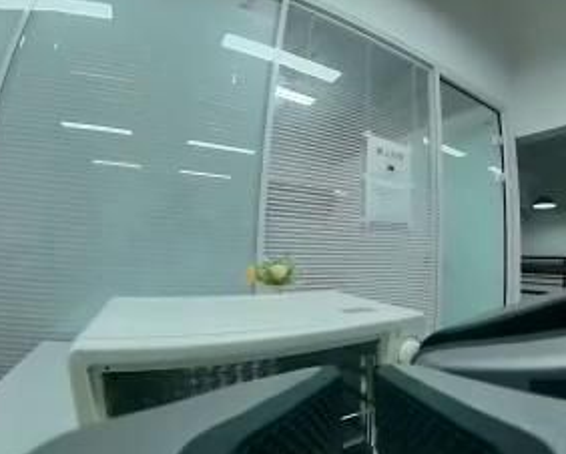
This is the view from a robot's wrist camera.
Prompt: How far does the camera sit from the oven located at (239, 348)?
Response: ~0.30 m

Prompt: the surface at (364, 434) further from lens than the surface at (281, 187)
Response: no

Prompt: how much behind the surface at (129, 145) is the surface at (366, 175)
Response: ~0.36 m

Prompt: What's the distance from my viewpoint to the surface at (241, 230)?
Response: ~1.23 m

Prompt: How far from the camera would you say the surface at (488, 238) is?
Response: ~1.92 m

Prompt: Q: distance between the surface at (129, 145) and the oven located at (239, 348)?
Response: ~1.04 m

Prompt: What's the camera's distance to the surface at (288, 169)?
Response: ~1.30 m

